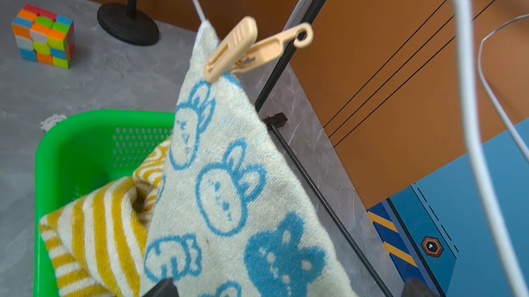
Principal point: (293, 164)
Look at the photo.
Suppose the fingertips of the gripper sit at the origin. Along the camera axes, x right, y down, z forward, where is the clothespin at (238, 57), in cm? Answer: [-3.3, -11.0, 4.8]
